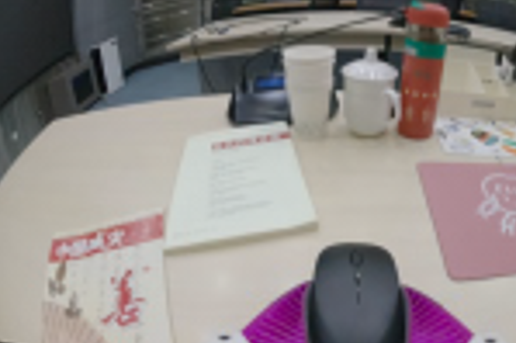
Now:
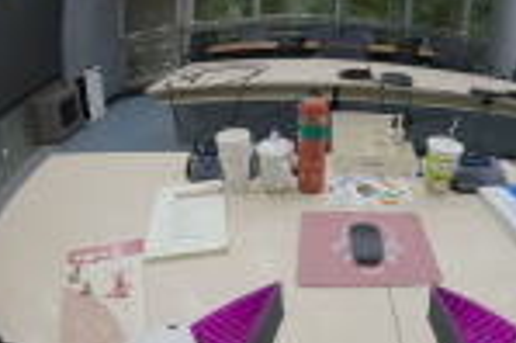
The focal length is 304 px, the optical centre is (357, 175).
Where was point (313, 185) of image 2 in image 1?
[423, 126]
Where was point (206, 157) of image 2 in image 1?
[255, 95]
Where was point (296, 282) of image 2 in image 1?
[447, 273]
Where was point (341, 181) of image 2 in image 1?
[449, 125]
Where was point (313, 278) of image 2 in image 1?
[470, 265]
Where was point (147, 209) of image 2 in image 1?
[170, 168]
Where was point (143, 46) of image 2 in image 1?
[162, 15]
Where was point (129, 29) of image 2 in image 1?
out of view
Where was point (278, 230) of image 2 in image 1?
[390, 190]
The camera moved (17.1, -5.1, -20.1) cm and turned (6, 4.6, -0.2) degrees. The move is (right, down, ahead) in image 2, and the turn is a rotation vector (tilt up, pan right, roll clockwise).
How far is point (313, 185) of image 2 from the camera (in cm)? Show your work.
In image 1: (423, 126)
Lens distortion: small
With the camera's turn undone = (423, 126) rotated by (-6, -4.6, 0.2) degrees = (397, 159)
Parallax in x = 397 - 313 = 84 px
Pixels from centre = 397 - 357 = 40 px
Depth = (focal length × move right - pixels from centre × move ahead) / parallax = (304 × 17.1 - 40 × (-20.1)) / 84 = (5198.4 - (-804)) / 84 = 6002.4 / 84 = 71.5 cm
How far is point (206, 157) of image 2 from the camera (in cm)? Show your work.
In image 1: (255, 95)
Lens distortion: too large to triangulate
Depth by eye ≈ 74.8 cm
